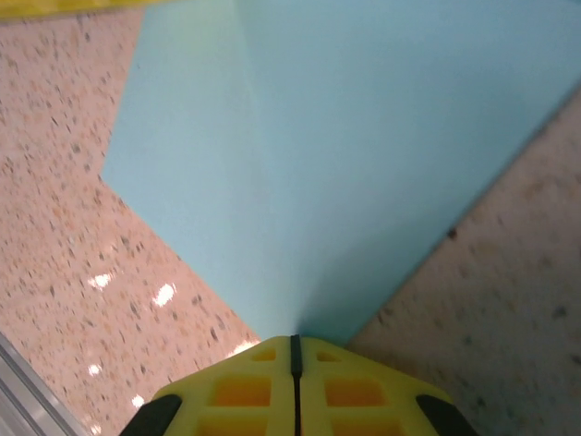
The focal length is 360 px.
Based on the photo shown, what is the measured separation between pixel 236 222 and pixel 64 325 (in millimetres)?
119

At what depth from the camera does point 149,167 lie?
110mm

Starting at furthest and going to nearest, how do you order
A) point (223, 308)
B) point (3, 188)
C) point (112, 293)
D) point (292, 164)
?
point (3, 188), point (112, 293), point (223, 308), point (292, 164)

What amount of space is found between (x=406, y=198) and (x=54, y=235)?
0.473ft

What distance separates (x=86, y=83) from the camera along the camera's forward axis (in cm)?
11.8

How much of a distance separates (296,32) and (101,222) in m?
0.096

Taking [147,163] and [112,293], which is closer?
[147,163]

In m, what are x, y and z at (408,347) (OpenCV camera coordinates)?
(0.026, 0.028, 0.078)

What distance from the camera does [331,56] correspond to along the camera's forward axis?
7.4 cm

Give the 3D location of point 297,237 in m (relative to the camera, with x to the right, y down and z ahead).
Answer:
(0.002, 0.005, 0.087)

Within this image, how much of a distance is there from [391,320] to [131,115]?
9.3 centimetres

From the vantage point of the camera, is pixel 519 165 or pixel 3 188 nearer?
pixel 519 165

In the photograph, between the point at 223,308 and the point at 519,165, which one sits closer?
the point at 519,165

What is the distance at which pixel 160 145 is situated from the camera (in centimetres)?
10.5

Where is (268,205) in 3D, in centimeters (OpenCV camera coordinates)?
(-0.5, -0.3, 9.0)

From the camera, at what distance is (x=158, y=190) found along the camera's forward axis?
4.33 inches

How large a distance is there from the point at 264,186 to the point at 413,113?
0.038 meters

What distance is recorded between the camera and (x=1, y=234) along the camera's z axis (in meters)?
0.176

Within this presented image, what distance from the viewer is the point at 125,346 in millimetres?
139

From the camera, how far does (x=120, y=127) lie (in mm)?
113

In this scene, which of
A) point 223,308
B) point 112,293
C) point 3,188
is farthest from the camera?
point 3,188

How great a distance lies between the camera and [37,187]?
0.487 ft

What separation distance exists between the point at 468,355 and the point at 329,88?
6.2 cm
